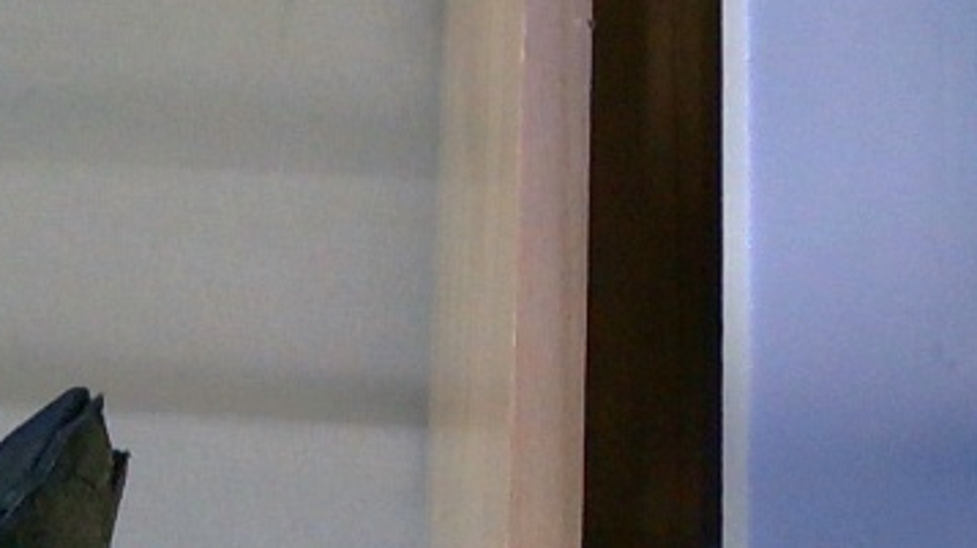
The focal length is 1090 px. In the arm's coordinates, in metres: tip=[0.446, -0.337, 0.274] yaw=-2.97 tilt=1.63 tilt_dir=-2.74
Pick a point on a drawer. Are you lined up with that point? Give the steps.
Drawer: pixel (850, 249)
Where the gripper would land if lowered straight down: (803, 423)
Offset right in the picture ~ 0.012 m
Offset up in the picture ~ -0.011 m (measured in the arm's xy plane; from this camera angle, the point appears above the landing spot)
Picture right, in the arm's axes = (cos(yaw), sin(yaw)) = (cos(-2.97), sin(-2.97)) = (-0.985, -0.171)
Picture up, in the arm's axes = (-sin(yaw), cos(yaw)) = (0.171, -0.985)
Move = offset right * picture right + offset up * picture up = 0.012 * (-0.985, -0.171) + (-0.011) * (0.171, -0.985) = (-0.014, 0.009) m
Goal = tip + move = (0.446, -0.337) + (-0.014, 0.009) = (0.432, -0.328) m
Distance to move = sqrt((-0.014)**2 + 0.009**2) = 0.017 m
Lined up (within 0.02 m)? 0.017 < 0.02, so yes
